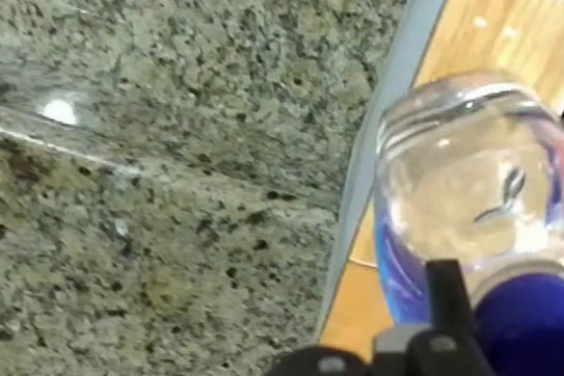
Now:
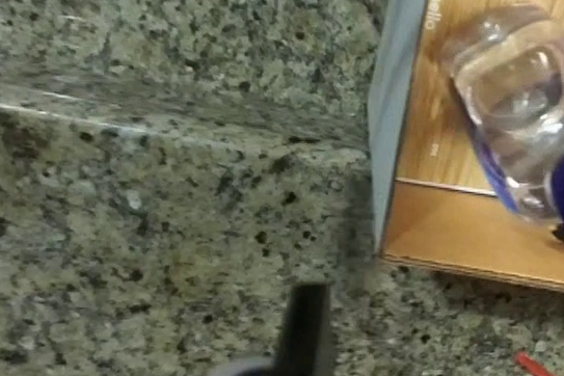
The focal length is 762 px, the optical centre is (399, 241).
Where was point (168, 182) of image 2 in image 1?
[154, 217]
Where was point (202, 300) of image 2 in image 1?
[172, 314]
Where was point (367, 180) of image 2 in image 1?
[331, 240]
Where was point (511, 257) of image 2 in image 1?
hidden
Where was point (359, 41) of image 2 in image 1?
[352, 93]
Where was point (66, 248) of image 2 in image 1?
[57, 256]
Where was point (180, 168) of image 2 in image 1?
[165, 208]
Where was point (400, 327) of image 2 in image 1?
hidden
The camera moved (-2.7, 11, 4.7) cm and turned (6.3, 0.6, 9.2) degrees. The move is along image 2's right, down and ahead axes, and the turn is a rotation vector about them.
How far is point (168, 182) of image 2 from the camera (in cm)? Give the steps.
Match in image 1: (154, 217)
Lens distortion: small
With the camera's turn undone = (154, 217) rotated by (-6.3, -0.6, -9.2) degrees = (150, 341)
Disparity in y = 341 - 182 = 159 px
Pixels from centre = 341 - 241 = 100 px
Depth = (focal length * move down - pixels from centre * move ahead) / disparity = (762 * 11 - 100 * 4.7) / 159 = (8382 - 470) / 159 = 7912 / 159 = 49.8 cm
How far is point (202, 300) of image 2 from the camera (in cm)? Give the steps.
Match in image 1: (172, 314)
Lens distortion: small
With the camera's turn undone = (172, 314) rotated by (-6.3, -0.6, -9.2) degrees = (181, 437)
Disparity in y = 437 - 300 = 137 px
Pixels from centre = 437 - 241 = 196 px
Depth = (focal length * move down - pixels from centre * move ahead) / disparity = (762 * 11 - 196 * 4.7) / 137 = (8382 - 921.2) / 137 = 7460.8 / 137 = 54.5 cm
